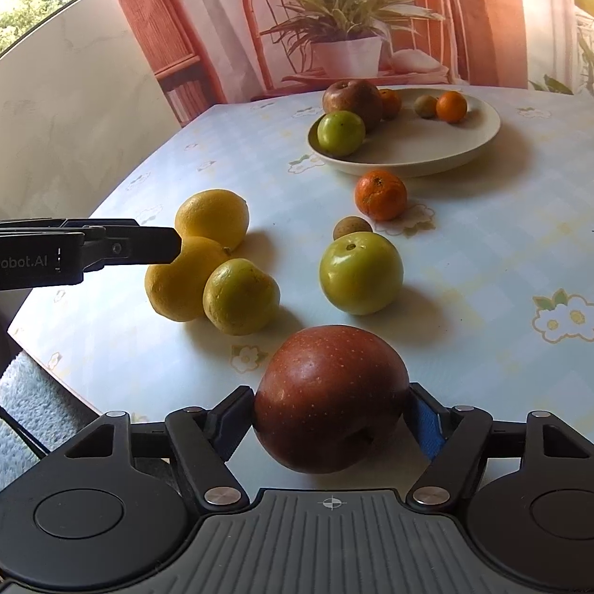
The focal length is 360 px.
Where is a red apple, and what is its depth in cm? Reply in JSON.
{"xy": [332, 391], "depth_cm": 11.2}
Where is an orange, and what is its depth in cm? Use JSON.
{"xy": [379, 192], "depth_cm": 23.9}
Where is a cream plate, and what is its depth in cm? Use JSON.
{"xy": [408, 145], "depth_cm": 31.6}
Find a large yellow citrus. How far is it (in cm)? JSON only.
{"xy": [214, 214], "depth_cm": 24.8}
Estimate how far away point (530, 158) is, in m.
0.269
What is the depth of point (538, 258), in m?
0.202
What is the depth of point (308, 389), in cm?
11.3
